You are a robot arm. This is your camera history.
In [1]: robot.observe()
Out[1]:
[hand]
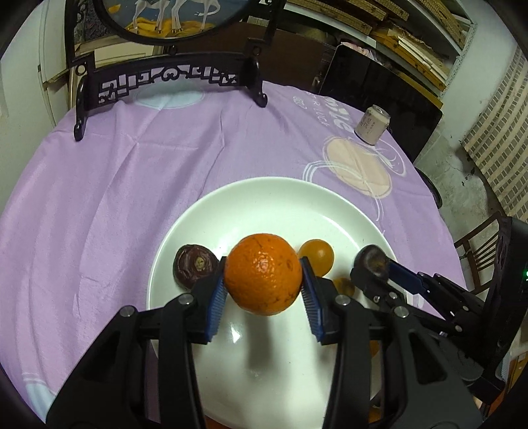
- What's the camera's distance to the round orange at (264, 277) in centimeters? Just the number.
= 8.6
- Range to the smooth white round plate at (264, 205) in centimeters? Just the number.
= 21.4
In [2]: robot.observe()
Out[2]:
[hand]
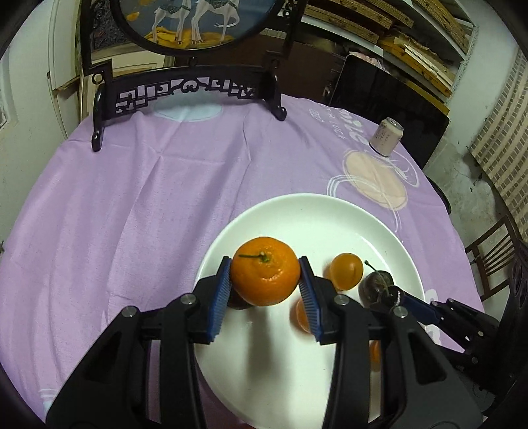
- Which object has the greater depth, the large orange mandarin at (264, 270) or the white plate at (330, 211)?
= white plate
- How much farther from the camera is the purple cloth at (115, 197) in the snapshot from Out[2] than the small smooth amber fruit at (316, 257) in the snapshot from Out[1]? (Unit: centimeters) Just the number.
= 2.8
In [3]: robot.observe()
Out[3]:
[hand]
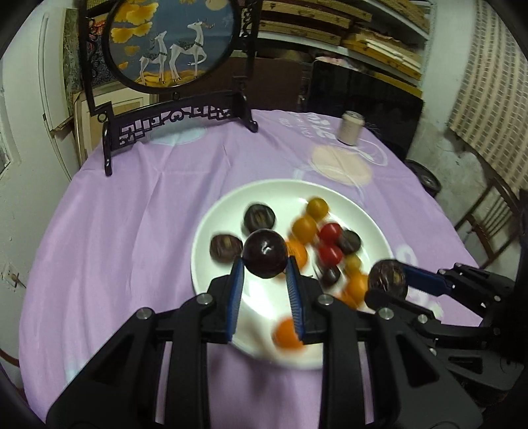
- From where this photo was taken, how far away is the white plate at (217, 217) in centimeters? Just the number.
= 25.2
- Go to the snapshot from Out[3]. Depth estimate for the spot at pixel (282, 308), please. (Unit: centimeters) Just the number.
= 20.3
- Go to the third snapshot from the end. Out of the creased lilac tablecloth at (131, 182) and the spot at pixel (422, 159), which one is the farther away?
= spot at pixel (422, 159)
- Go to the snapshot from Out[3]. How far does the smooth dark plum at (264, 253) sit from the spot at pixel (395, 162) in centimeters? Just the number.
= 55.8
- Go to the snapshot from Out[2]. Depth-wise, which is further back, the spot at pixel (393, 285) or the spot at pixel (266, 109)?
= spot at pixel (266, 109)
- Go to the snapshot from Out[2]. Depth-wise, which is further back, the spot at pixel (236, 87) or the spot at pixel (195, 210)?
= spot at pixel (236, 87)
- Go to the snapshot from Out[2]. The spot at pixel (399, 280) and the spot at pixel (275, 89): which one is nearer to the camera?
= spot at pixel (399, 280)
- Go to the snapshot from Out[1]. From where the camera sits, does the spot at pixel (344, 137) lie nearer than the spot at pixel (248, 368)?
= nope
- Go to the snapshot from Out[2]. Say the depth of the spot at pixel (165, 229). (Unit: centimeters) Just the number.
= 19.4
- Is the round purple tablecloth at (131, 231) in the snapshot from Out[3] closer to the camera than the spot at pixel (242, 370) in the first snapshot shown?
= nope
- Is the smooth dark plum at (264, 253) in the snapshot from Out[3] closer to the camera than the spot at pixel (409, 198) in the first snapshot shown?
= yep
